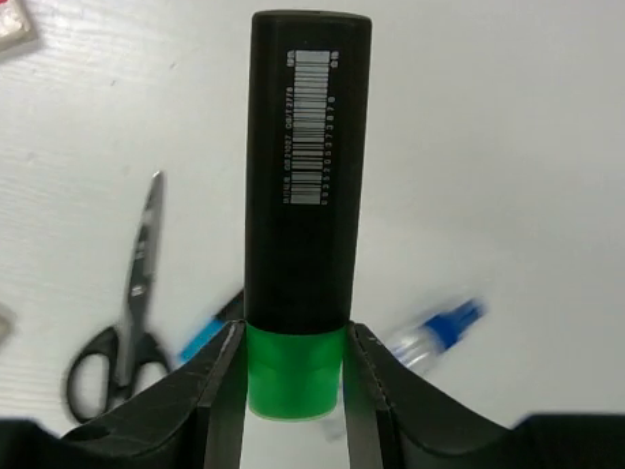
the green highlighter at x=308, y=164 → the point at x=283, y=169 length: 0.005 metres.
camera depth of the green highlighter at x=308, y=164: 0.108 metres.
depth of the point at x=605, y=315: 0.391 metres.
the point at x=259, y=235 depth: 0.116 metres.
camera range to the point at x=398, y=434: 0.071 metres.
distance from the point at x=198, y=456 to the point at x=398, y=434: 0.027 metres.
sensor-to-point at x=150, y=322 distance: 0.319 metres.
